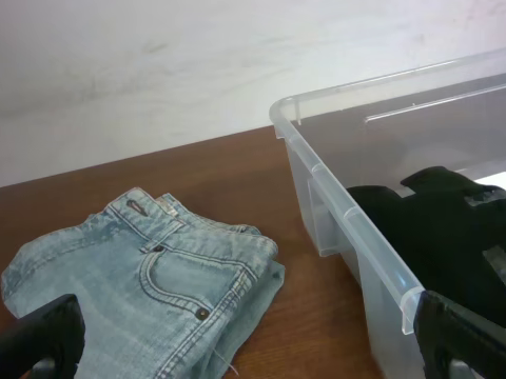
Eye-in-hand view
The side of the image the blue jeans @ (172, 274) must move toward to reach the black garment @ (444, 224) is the right.
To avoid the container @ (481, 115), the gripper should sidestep left.
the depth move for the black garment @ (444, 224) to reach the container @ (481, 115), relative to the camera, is farther
